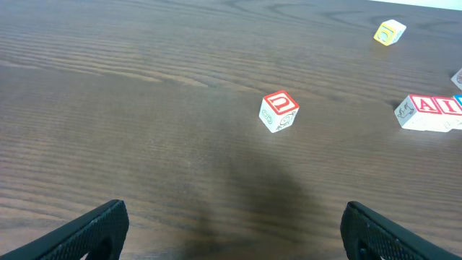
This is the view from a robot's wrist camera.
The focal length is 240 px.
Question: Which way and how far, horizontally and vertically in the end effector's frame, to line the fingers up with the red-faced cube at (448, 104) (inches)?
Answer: Right by 10.2 inches and down by 0.9 inches

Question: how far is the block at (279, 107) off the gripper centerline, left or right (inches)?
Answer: Right by 2.0 inches

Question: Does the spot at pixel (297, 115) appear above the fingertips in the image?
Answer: Yes

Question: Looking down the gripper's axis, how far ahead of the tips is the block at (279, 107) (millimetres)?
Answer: About 165 millimetres

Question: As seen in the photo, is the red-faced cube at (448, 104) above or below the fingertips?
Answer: Above

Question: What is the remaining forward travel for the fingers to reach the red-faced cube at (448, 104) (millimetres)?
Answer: About 192 millimetres

